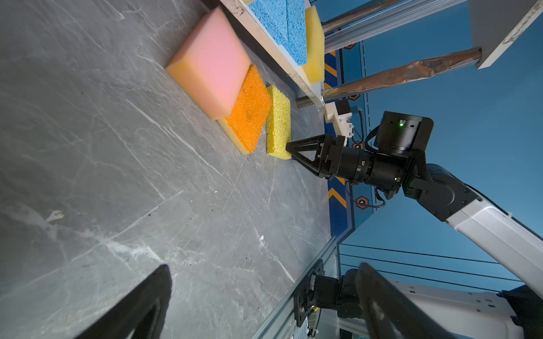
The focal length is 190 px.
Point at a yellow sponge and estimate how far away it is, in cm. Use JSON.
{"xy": [278, 123], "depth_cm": 35.7}
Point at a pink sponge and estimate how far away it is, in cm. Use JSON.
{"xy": [208, 67], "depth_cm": 19.7}
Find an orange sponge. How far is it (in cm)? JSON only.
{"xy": [242, 126], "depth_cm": 25.6}
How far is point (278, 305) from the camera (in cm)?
35.0
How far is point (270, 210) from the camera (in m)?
0.346
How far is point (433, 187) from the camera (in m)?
0.281
